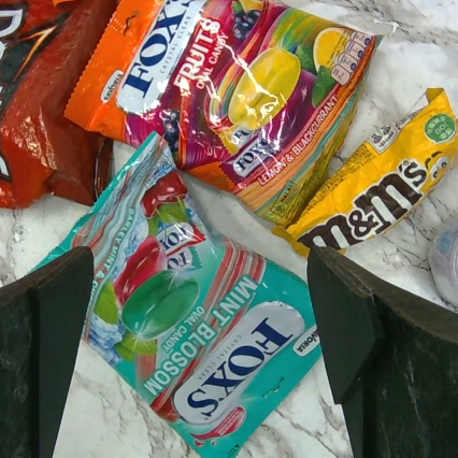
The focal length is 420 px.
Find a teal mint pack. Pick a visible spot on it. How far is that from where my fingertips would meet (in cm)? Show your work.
Where the fingertips would meet: pixel (199, 254), depth ≈ 14.9 cm
Teal mint pack: pixel (203, 324), depth ≈ 23.6 cm
Ahead = object depth − fingertip depth = 23.6 − 14.9 = 8.7 cm
Right of the fingertips ≈ -0.2 cm
Down from the fingertips ≈ 5.0 cm
Total distance = √(ahead² + right² + down²) = √(8.7² + (-0.2)² + 5.0²) = 10.0 cm
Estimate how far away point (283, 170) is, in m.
0.246
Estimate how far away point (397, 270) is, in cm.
26.0
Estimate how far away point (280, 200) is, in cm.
24.8
